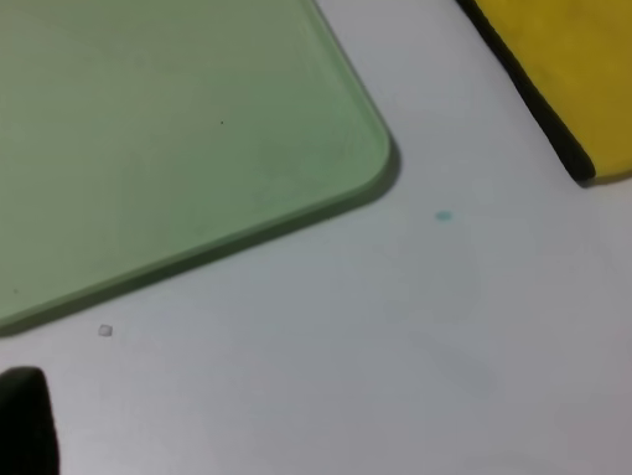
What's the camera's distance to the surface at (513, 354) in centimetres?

~37.4cm

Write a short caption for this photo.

Green tray and yellow cloth on white table

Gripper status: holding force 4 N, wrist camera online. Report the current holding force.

4 N

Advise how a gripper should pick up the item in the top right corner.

Pinch it gently by its black edge

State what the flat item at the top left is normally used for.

Holding or carrying items

